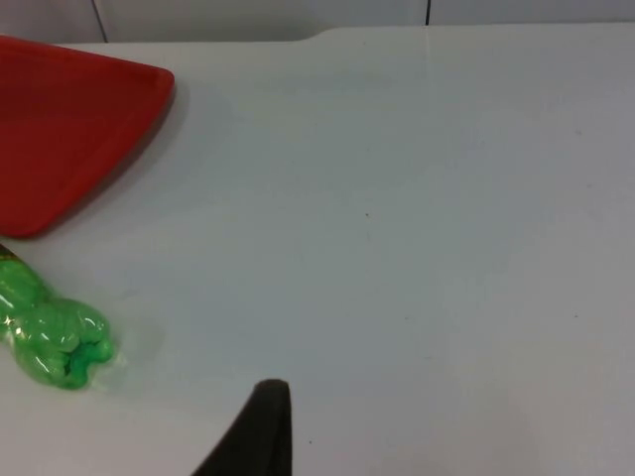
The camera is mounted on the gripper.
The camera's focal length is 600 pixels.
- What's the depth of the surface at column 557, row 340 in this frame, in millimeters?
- around 440 mm
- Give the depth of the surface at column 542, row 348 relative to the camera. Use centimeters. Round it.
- around 44 cm
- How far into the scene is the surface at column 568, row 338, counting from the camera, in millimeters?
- around 441 mm
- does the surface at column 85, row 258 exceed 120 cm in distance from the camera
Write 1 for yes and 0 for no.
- 0
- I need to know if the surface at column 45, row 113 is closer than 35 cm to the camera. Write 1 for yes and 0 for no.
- 0
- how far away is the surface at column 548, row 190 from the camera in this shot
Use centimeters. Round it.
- around 54 cm
